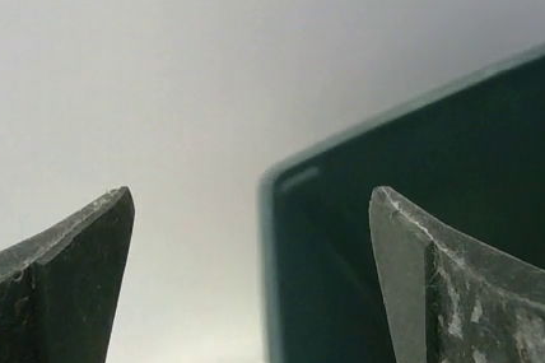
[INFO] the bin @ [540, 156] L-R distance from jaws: right: 229 millimetres
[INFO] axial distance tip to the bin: 167 millimetres
